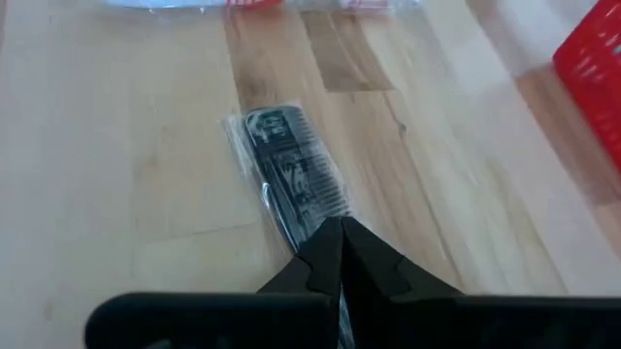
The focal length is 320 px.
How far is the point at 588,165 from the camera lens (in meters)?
0.18

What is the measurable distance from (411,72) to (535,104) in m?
0.09

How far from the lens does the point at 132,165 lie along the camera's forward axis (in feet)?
0.38

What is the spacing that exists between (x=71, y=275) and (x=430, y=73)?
0.19m

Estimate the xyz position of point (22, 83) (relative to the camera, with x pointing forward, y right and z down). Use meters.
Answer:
(0.117, -0.108, -0.034)

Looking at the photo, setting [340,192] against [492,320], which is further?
[340,192]

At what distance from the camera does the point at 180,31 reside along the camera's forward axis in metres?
0.15

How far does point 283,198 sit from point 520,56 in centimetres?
19.9

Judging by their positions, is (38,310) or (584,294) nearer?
(38,310)

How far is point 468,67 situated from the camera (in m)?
0.19

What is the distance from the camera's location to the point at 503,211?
0.495 feet

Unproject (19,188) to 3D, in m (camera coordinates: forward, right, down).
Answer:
(0.102, -0.095, 0.004)

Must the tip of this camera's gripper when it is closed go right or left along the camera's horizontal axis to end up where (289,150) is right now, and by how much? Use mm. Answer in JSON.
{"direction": "left", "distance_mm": 19}

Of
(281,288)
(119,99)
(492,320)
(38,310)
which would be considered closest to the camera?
(492,320)

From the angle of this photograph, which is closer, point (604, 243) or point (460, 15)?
point (604, 243)

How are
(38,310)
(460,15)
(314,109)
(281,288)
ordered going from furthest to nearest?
(460,15)
(314,109)
(38,310)
(281,288)

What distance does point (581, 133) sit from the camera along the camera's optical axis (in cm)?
19.3

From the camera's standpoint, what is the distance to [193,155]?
12.3cm

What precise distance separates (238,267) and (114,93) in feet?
0.28

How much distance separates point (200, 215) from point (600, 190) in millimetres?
212

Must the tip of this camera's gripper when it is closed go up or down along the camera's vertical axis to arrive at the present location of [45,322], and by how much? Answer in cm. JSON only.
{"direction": "down", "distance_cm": 2.4}

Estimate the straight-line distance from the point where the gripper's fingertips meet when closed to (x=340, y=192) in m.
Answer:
0.03

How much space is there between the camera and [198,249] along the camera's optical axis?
10.9 centimetres

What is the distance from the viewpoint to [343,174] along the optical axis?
0.448 ft

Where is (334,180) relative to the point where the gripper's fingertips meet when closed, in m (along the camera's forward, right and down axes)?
(0.024, 0.000, -0.016)

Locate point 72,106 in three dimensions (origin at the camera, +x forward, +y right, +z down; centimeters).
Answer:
(11.8, -9.0, -2.6)

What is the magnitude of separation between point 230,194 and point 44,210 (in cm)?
5.9
